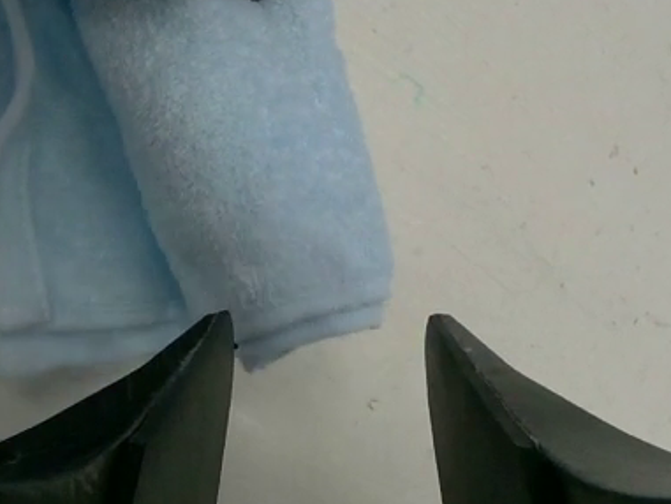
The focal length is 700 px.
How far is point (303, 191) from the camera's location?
189 mm

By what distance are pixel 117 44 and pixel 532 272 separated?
0.19 metres

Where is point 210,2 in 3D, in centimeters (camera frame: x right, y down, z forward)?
(-3.4, -6.8, 18.7)

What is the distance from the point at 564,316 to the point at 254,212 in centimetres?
16.8

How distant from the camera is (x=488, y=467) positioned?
0.09 meters

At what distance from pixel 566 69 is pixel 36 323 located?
23.5 cm

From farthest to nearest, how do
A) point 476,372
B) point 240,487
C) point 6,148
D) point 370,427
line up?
point 370,427 → point 240,487 → point 6,148 → point 476,372

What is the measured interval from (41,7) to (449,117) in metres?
0.15

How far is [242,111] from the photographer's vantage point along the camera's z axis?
7.33 inches

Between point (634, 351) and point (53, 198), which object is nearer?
point (53, 198)

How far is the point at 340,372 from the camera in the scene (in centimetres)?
25.0

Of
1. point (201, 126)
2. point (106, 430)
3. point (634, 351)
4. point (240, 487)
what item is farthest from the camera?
point (634, 351)

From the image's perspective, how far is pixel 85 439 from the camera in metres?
0.08

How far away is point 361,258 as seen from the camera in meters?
0.19

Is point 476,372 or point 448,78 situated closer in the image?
point 476,372

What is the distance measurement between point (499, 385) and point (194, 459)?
0.159 feet

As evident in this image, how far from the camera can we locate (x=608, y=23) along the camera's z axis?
31.2 cm

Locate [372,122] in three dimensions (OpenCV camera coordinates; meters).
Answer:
(0.014, -0.048, 0.260)

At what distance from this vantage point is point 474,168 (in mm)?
278

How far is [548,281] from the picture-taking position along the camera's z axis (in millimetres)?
292

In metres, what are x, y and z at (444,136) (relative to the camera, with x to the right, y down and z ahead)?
(0.043, -0.045, 0.273)

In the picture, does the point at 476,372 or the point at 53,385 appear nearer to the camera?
the point at 476,372

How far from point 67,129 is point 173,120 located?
1.82 inches
